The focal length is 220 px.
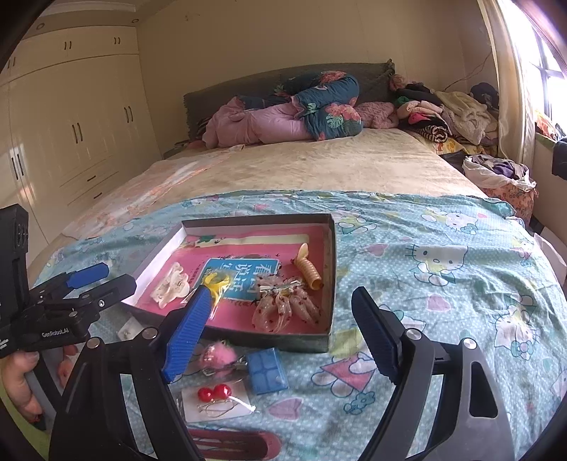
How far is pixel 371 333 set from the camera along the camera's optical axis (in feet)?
0.284

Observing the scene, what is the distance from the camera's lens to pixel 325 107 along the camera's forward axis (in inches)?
42.17

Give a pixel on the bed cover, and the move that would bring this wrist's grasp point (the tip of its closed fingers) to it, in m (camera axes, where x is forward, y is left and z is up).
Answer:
[425, 284], offset (0.099, -0.183, -0.029)

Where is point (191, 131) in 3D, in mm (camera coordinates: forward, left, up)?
(2048, 988, 1115)

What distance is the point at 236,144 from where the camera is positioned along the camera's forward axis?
131.4 centimetres

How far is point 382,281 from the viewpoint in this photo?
250 mm

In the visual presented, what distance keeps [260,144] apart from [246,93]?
3.197 ft

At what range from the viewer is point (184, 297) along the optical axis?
283 millimetres

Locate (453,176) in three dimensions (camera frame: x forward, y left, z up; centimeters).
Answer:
(51.3, -54.7, 18.0)

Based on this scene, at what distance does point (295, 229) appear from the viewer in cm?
37.5

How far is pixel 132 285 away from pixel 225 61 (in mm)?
2522

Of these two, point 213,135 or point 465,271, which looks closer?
point 465,271

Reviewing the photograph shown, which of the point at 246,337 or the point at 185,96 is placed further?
the point at 185,96

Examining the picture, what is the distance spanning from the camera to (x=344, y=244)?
339 millimetres

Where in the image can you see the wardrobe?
(71, 124)

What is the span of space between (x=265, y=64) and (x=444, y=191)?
213.0 cm

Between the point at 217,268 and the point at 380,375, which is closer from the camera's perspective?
the point at 380,375

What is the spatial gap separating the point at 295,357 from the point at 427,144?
59.42 inches

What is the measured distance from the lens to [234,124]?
1.300 metres
